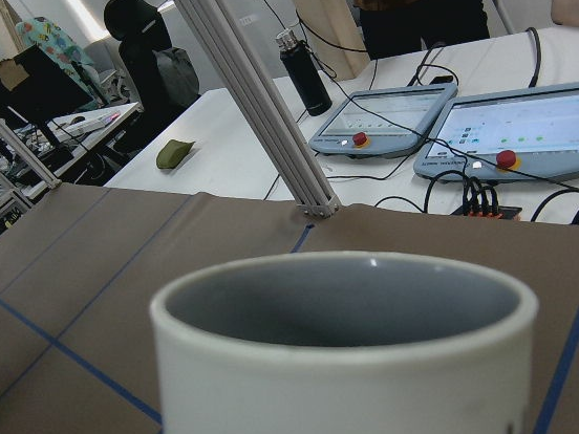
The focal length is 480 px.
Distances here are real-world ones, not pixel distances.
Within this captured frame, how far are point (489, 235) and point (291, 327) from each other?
48.2 centimetres

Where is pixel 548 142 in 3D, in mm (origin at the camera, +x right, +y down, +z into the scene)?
(402, -117, 750)

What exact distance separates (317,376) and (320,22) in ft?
4.524

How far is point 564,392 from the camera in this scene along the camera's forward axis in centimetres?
40.7

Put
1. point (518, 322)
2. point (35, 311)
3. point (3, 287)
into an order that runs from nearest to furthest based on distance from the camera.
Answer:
1. point (518, 322)
2. point (35, 311)
3. point (3, 287)

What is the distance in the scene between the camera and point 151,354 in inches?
30.37

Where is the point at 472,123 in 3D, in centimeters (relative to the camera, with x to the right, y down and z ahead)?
(33.5, -17.2, 88.5)

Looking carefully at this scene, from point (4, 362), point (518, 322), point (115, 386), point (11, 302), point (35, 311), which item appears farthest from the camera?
point (11, 302)

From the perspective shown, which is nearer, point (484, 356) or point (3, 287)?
point (484, 356)

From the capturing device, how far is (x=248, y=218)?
3.008 ft

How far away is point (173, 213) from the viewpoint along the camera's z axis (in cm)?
111.2

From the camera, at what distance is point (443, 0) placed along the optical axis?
147.7 cm

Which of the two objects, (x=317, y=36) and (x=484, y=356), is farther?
(x=317, y=36)

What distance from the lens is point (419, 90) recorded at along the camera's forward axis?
107.3cm

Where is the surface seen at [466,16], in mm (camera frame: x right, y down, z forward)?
(541, -614, 1485)

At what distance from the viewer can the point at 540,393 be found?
0.417m

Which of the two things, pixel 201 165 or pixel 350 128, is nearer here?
pixel 350 128

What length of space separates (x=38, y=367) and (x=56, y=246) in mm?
525

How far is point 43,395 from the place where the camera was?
85.5cm

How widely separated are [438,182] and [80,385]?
70.9 centimetres

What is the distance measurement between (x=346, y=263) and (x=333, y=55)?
4.364 ft

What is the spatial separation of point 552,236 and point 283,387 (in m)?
0.523

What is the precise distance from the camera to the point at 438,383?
88 millimetres
